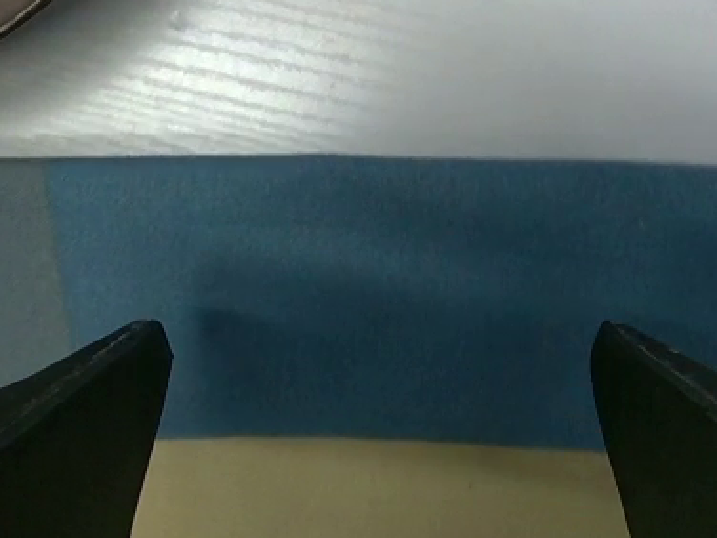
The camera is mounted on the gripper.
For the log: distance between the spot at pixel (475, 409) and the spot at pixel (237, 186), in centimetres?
About 7.5 centimetres.
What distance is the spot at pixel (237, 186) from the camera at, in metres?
It's about 0.170 metres away.
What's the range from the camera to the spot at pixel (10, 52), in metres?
The depth is 0.169 metres.
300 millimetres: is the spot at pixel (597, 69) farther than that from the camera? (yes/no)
No
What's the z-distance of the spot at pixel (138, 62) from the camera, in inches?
6.6 inches or so.
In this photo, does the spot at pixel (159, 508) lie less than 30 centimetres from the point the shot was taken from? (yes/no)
Yes
